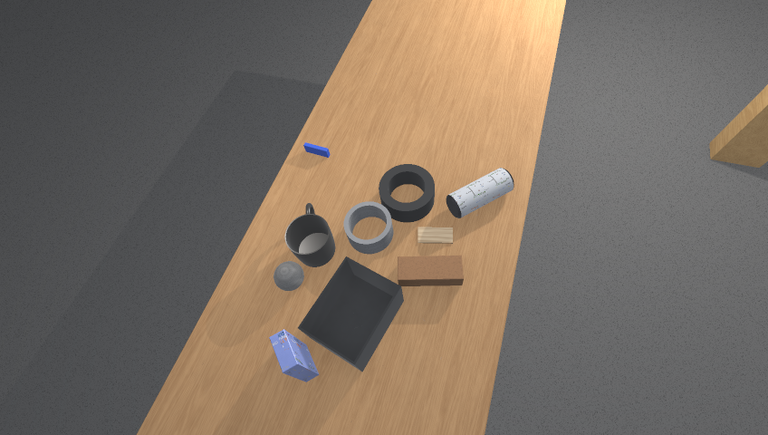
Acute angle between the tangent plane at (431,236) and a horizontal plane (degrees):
0
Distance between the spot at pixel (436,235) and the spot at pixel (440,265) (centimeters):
8.6
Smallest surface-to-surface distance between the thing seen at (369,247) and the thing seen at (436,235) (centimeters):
5.1
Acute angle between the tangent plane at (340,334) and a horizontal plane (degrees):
0
